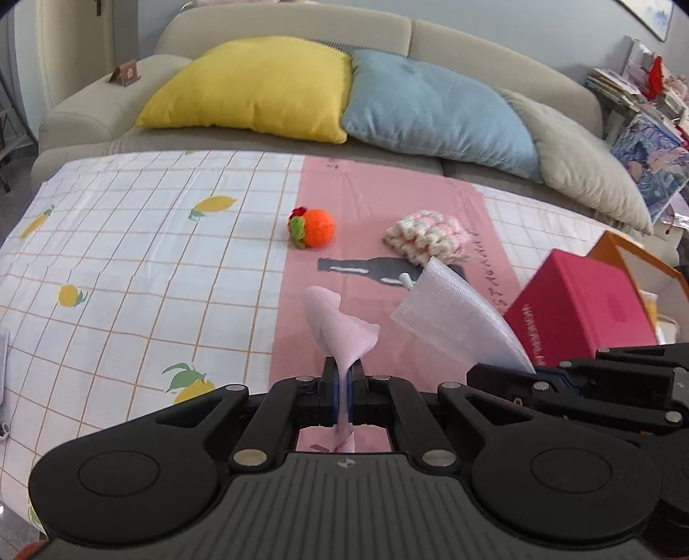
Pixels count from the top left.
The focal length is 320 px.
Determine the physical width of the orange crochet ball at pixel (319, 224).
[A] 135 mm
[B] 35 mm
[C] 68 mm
[B] 35 mm

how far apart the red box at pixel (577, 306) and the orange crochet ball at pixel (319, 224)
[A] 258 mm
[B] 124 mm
[A] 258 mm

